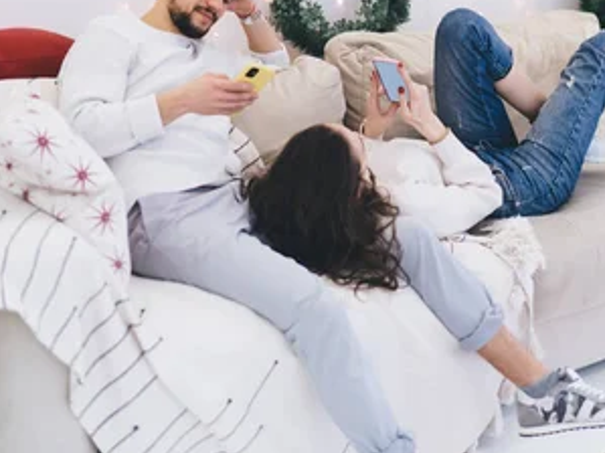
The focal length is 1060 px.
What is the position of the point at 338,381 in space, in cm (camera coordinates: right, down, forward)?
(6, 26, 180)

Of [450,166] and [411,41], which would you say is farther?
[411,41]

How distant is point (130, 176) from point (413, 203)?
1.85ft

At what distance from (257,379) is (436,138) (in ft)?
2.47

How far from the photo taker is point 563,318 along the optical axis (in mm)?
2275

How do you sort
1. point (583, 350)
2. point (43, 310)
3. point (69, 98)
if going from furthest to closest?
point (583, 350) → point (69, 98) → point (43, 310)

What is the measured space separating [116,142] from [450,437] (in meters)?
0.84

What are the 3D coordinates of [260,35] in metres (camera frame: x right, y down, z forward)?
(-0.10, -0.44, 2.43)

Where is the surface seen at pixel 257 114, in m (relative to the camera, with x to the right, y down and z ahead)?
(-0.10, -0.25, 2.41)

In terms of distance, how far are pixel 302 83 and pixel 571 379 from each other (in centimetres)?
93

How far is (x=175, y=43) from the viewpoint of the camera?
82.7 inches

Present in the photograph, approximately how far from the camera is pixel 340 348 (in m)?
1.80

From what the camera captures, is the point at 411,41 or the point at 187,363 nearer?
the point at 187,363

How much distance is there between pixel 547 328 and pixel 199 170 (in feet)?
2.67

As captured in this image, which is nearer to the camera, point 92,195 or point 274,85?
point 92,195

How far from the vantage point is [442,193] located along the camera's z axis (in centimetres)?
219

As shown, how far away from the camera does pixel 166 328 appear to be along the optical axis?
1775 mm

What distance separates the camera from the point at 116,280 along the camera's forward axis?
1.73 m

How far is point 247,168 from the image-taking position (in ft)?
7.40

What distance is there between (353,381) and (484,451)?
19.6 inches

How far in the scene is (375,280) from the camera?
6.47 feet

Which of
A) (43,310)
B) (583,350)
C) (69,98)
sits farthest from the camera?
(583,350)

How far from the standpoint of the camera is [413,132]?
2.61m
